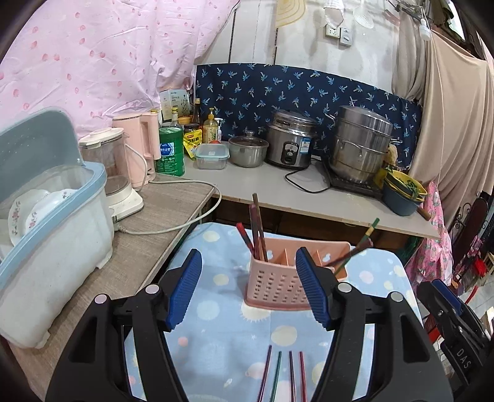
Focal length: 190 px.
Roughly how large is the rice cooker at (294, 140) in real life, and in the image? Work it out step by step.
True size ~ 22.7 cm
Edges: (266, 136), (314, 143)
Size in the image = sqrt((314 - 266)**2 + (143 - 136)**2) = 49 px
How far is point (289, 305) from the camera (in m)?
0.333
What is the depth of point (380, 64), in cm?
75.3
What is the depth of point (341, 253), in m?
0.327
